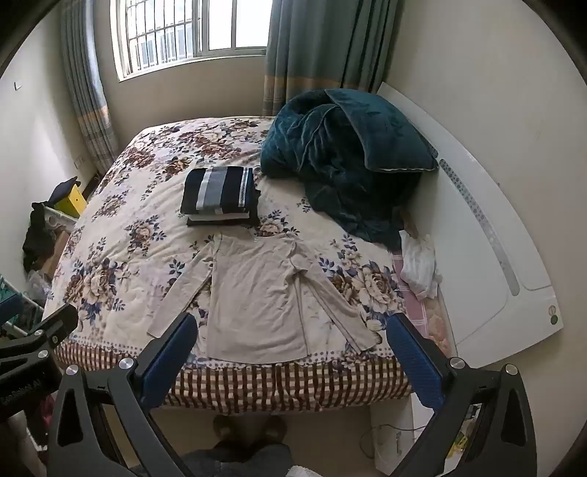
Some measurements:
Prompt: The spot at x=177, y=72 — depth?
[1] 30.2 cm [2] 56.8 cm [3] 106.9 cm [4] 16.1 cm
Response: [3] 106.9 cm

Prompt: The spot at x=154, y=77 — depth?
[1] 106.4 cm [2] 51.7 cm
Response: [1] 106.4 cm

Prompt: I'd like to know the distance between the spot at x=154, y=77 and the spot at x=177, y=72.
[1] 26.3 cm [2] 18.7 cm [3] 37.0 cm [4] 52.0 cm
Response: [2] 18.7 cm

